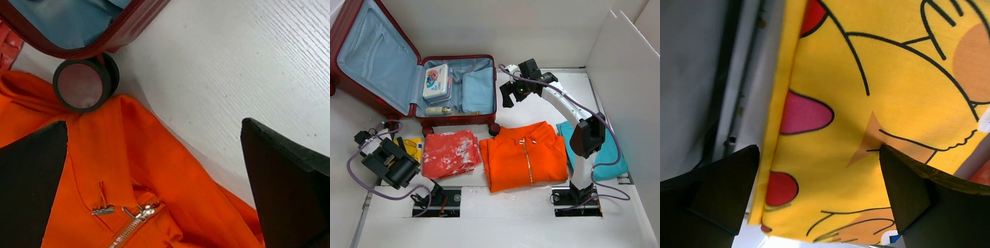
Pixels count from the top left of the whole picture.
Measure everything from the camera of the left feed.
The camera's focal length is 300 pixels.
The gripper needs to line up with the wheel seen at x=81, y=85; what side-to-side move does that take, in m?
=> Compared with the fingertips, the wheel seen at x=81, y=85 sits off to the side by 0.072 m to the left.
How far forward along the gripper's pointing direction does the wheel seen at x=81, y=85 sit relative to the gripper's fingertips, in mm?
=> For the fingertips to be even with the wheel seen at x=81, y=85, the arm must advance 102 mm.
